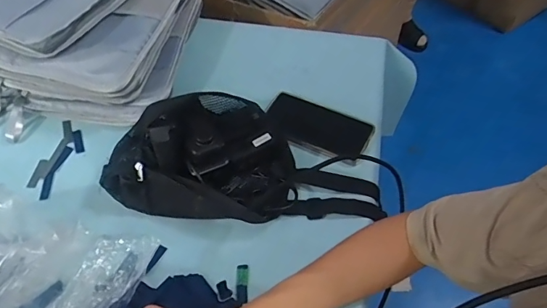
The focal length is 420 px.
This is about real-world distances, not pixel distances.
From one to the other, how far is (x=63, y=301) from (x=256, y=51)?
52.7 centimetres

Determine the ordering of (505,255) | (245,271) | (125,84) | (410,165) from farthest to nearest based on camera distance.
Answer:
(410,165)
(125,84)
(245,271)
(505,255)

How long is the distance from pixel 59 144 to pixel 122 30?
0.662 feet

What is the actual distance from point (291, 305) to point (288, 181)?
0.191 metres

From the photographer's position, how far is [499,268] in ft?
1.312

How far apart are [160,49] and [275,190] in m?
0.321

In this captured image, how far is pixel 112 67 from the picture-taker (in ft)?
2.046

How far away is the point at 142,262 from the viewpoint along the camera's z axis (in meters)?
0.462

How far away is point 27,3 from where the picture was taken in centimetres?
65.9

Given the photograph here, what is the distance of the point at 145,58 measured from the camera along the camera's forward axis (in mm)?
633

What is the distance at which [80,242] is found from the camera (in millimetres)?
460

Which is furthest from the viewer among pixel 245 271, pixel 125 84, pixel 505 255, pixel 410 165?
pixel 410 165

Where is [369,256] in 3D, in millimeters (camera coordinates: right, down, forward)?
(106, 114, 469)

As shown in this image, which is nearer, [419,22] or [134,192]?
[134,192]

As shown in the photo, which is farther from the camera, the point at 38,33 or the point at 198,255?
the point at 38,33

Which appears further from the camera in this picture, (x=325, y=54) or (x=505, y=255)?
(x=325, y=54)

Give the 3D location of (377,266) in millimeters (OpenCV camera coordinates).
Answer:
(115, 124, 469)

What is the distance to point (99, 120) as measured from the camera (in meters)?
0.662

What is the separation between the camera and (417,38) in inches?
72.14

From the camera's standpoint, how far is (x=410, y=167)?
1801mm

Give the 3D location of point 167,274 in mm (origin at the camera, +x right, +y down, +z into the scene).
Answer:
(-130, 147, 517)

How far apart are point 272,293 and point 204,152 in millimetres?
206

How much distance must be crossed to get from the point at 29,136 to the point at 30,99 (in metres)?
0.061
